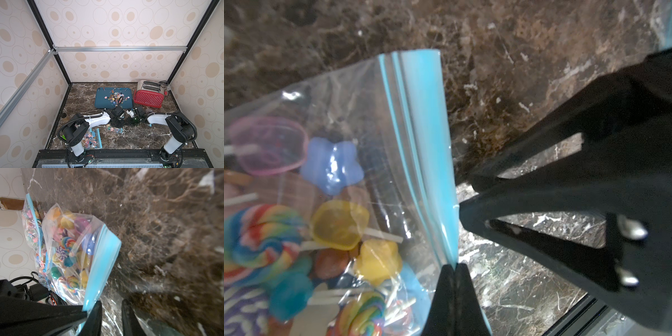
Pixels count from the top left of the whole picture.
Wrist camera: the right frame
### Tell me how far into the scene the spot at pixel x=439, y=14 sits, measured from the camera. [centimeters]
Maybe 9.2 centimeters.

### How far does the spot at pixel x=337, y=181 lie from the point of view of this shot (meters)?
That's 0.086 meters.

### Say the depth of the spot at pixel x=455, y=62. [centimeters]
10.0 centimeters or so.

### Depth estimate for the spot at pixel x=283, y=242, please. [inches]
Looks like 3.0 inches.

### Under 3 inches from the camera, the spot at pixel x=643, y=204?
Yes

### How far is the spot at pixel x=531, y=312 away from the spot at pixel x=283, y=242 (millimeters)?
They're about 204 millimeters apart.

